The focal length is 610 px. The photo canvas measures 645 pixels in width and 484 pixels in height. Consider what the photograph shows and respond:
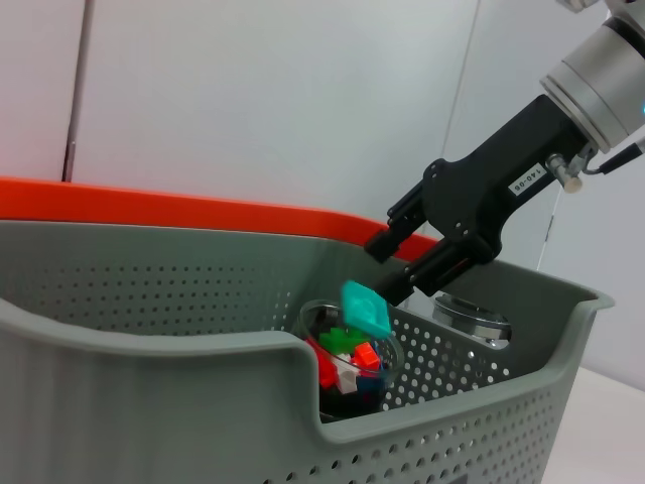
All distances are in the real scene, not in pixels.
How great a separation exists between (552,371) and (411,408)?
4.67 inches

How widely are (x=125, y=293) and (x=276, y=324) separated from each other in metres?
0.144

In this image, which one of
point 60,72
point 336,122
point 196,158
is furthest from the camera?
point 336,122

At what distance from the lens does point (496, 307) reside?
444mm

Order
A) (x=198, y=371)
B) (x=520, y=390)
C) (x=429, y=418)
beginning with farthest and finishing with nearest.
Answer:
1. (x=520, y=390)
2. (x=429, y=418)
3. (x=198, y=371)

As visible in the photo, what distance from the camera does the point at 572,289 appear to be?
1.309ft

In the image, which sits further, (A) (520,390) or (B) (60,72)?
(B) (60,72)

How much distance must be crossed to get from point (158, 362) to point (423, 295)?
1.892ft

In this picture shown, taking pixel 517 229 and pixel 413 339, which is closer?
pixel 413 339

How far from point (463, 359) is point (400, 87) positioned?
272mm

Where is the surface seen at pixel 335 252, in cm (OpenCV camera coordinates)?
(1.7, 0.6, 53.2)

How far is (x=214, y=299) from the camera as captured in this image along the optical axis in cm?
47.5

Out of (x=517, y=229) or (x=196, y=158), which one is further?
(x=517, y=229)

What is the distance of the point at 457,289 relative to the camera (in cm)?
47.1

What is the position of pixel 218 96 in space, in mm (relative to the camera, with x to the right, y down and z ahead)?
(-72, -110, 452)

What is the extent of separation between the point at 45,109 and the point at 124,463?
280 mm

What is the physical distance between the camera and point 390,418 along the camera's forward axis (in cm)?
22.7

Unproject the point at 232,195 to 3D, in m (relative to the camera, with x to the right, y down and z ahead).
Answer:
(-0.066, -0.040, 0.485)

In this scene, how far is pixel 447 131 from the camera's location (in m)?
0.668

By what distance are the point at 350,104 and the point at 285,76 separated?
8.2cm

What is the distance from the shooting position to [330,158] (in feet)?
1.811

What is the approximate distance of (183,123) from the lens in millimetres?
438

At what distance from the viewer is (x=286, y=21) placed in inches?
18.73
